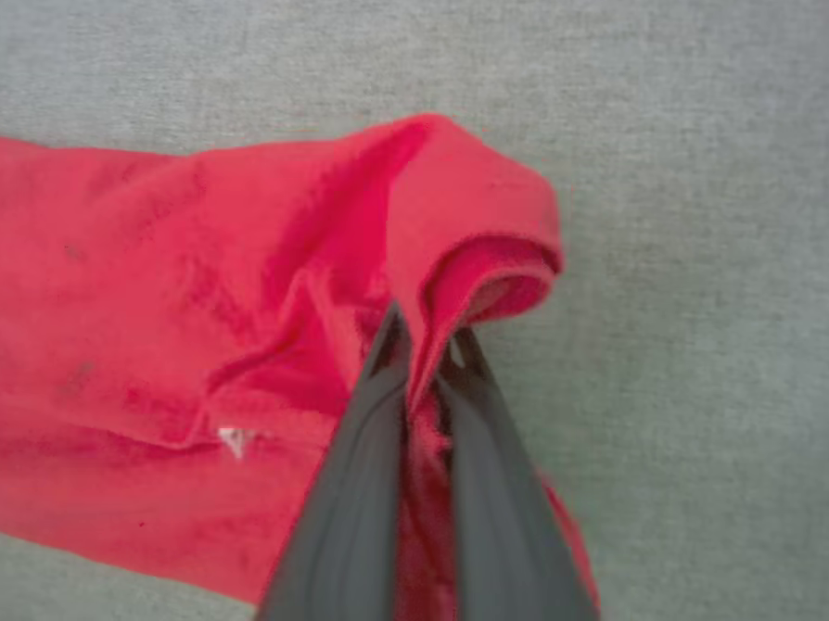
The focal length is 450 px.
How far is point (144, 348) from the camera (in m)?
0.15
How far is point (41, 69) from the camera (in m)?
0.17
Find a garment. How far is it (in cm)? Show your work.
Location: (128, 297)
Edges: (195, 155), (195, 584)
Size in pixels = 584 - 155 = 429 px
True size ≈ 14.6 cm
Depth = focal length × true size / size in pixels = 450 × 14.6 / 429 = 15.3 cm
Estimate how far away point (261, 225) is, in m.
0.14
